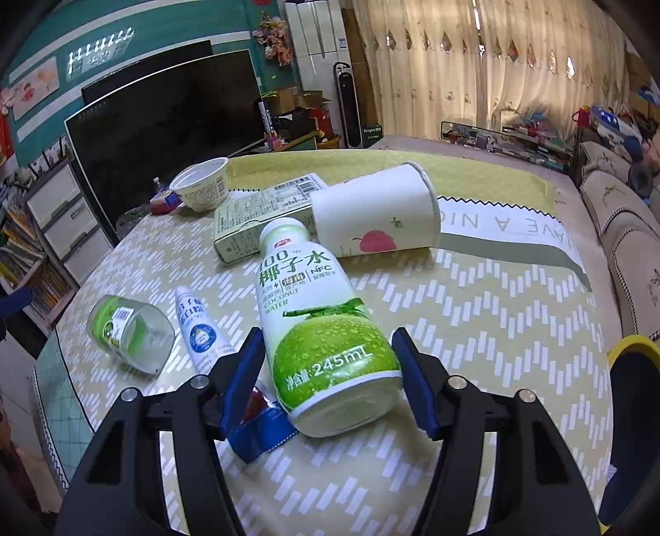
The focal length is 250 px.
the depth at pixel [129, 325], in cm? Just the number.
12.9
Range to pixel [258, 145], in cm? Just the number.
181.0
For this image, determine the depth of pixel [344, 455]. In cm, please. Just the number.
10.3
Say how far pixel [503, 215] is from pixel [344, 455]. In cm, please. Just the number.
23.6
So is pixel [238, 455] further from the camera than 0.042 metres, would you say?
Yep
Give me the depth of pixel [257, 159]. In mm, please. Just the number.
366
